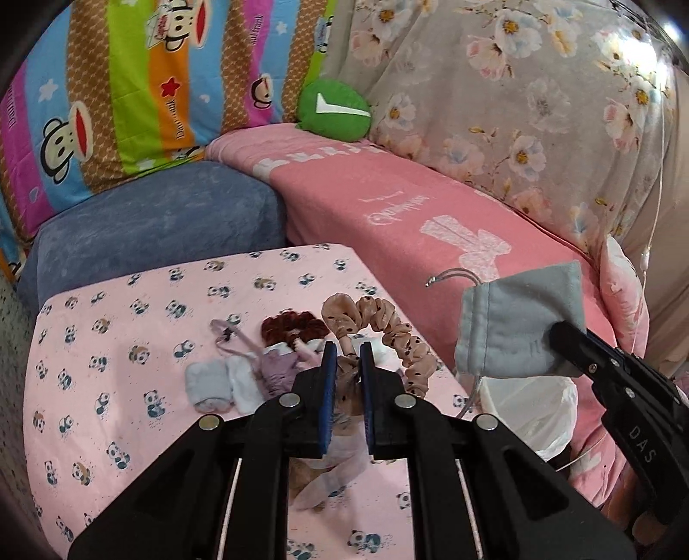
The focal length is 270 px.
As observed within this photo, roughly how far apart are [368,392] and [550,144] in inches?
41.81

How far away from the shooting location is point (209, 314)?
33.2 centimetres

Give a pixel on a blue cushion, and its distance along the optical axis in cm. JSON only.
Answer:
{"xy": [151, 233], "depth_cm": 44.3}

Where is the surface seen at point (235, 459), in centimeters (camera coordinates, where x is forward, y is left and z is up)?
(6.1, 3.5, -5.3)

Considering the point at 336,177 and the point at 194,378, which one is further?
the point at 336,177

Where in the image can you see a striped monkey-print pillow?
(129, 86)

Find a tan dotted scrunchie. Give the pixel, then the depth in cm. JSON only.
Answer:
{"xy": [388, 340], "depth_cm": 14.3}

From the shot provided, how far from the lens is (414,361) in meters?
0.14

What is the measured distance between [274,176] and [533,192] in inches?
36.41

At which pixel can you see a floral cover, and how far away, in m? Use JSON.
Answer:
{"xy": [538, 108], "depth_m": 0.608}

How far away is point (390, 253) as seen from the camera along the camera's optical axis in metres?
0.53

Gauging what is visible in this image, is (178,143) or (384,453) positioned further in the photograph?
(178,143)

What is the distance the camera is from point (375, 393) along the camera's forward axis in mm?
79

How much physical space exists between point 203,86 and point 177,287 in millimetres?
684

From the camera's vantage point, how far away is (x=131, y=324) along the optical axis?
0.28 m

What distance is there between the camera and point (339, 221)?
0.58 m

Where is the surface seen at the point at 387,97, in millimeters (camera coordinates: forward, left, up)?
(957, -162, 815)

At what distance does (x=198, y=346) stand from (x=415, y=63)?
1179 mm

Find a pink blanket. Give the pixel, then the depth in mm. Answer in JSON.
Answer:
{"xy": [409, 207], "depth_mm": 642}

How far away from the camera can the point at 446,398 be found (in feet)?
1.05

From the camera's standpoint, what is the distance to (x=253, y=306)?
364 mm

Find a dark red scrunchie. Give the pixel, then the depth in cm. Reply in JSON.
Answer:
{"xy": [293, 328], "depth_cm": 33.1}

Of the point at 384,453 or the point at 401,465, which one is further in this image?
the point at 401,465
